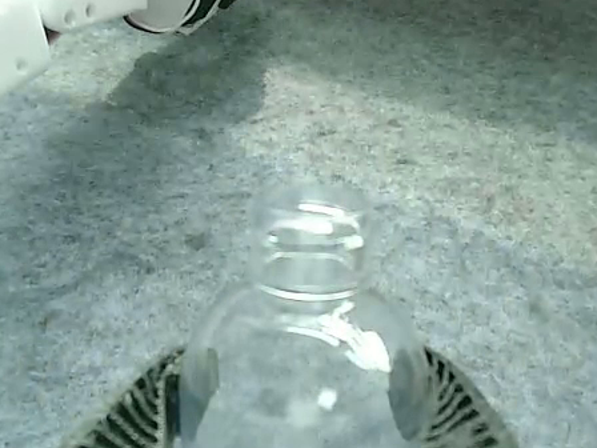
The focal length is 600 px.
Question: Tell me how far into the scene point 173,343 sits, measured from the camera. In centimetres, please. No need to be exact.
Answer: 21

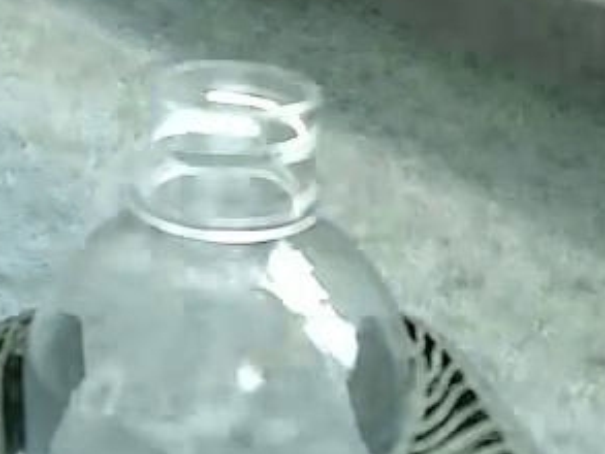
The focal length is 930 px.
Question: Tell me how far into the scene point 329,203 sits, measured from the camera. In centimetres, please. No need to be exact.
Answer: 30

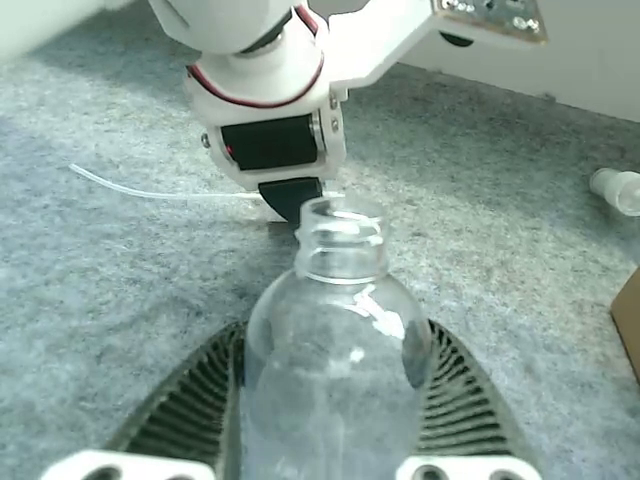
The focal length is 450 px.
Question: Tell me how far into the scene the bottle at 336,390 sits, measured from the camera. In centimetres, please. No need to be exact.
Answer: 10

